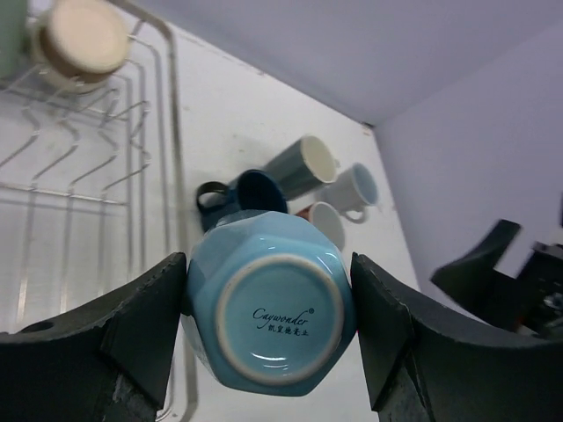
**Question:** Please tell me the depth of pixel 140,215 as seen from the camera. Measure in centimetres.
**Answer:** 39.8 centimetres

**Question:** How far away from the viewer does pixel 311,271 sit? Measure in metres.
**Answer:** 0.125 metres

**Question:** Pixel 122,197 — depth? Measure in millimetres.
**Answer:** 390 millimetres

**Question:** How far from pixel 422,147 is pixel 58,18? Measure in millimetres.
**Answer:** 886 millimetres

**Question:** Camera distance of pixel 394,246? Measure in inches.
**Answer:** 33.6 inches

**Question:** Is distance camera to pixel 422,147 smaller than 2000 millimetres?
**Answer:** Yes

